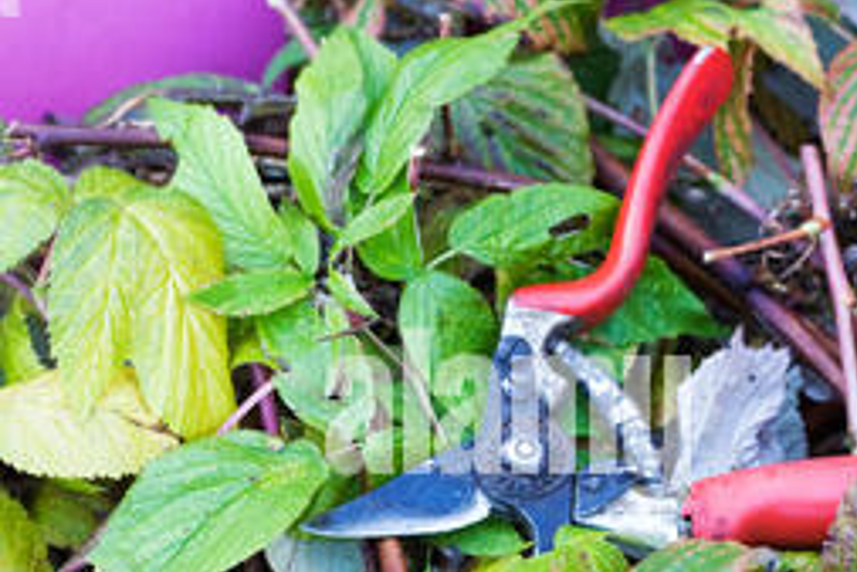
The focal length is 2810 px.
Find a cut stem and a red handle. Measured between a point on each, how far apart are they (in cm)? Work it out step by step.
Cut stem: at (838, 299), depth ≈ 96.3 cm
Red handle: at (641, 194), depth ≈ 94.7 cm
Offset in the image plane ≈ 7.6 cm
Depth offset = 96.3 − 94.7 = 1.6 cm
Total distance = √(offset in the image plane² + depth offset²) = √(7.6² + 1.6²) = 7.8 cm
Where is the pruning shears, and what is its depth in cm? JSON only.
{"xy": [543, 380], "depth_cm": 93.5}
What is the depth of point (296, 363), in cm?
92.2
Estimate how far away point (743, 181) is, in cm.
101.7
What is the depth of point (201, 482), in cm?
89.1
